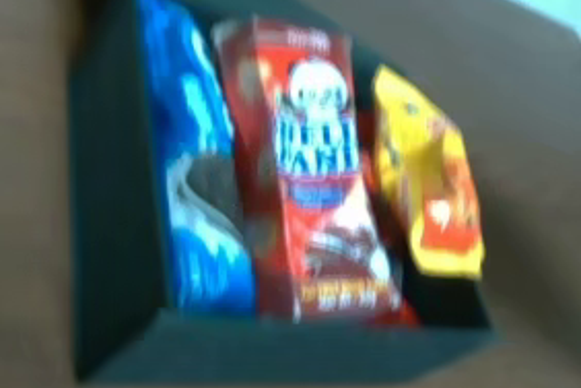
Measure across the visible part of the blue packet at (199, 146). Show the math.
True span: about 3.3 cm
Edges: (156, 153), (231, 142)
Span in pixels = sqrt((231 - 156)^2 + (153 - 142)^2) = 76 px
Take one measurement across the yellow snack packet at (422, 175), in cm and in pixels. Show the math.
True span: about 5.0 cm
Edges: (379, 186), (467, 164)
Span in pixels = sqrt((467 - 379)^2 + (186 - 164)^2) = 91 px
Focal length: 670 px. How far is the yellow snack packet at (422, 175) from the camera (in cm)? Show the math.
Distance = focal length * true span / span in pixels = 670 * 5.0 / 91 = 36.8 cm
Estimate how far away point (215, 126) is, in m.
0.295
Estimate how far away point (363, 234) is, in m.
0.294
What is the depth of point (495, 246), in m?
0.562
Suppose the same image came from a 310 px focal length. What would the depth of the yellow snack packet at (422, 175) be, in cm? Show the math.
Distance = focal length * true span / span in pixels = 310 * 5.0 / 91 = 17.0 cm
